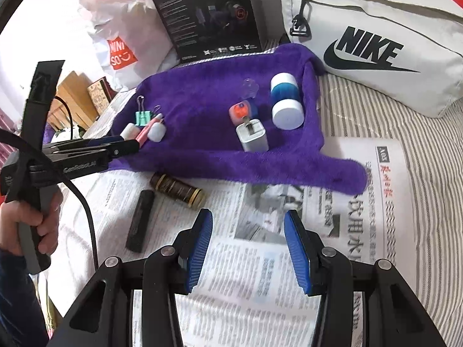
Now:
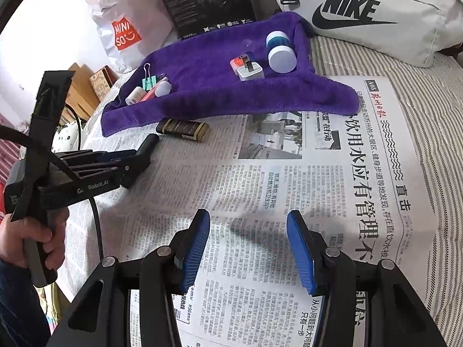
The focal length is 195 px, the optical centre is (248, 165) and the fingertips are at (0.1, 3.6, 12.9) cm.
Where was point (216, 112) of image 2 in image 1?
[213, 176]
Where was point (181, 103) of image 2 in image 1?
[176, 163]
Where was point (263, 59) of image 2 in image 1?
[266, 104]
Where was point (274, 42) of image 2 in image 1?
[280, 92]
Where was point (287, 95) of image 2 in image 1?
[290, 172]
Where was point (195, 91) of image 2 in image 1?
[189, 154]
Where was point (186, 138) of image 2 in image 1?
[181, 203]
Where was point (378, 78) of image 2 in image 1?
[391, 143]
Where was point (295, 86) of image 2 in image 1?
[299, 165]
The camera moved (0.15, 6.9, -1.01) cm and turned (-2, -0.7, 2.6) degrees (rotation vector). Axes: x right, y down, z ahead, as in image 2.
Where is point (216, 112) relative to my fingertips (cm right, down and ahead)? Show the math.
Same point in image 1: (213, 176)
Lens distortion: small
Corrected for the turn = (213, 176) rotated by (2, 0.7, -2.6) degrees = (216, 171)
Shift in y = 171 - 112 = 59 px
Pixels from centre = 171 - 165 = 6 px
Depth = (focal length * move down - pixels from centre * move ahead) / shift = (195 * 6.9 - 6 * (-1.01)) / 59 = (1345.5 - (-6.06)) / 59 = 1351.56 / 59 = 22.9 cm
Right of the camera ≈ -3.9 cm
Down from the camera ≈ -6.4 cm
From the fingertips = (right, down, depth) - fingertips = (-3.9, -6.4, 22.9) - (0.1, 3.6, 12.9) = (-4.0, -10.0, 10.0) cm
Between the fingers? no
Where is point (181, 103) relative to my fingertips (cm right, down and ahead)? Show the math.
Same point in image 1: (176, 163)
Lens distortion: too large to triangulate
Estimated depth ≈ 22.0 cm
Right of the camera ≈ -8.2 cm
Down from the camera ≈ -7.5 cm
From the fingertips = (right, down, depth) - fingertips = (-8.2, -7.5, 22.0) - (0.1, 3.6, 12.9) = (-8.3, -11.1, 9.1) cm
Between the fingers? no
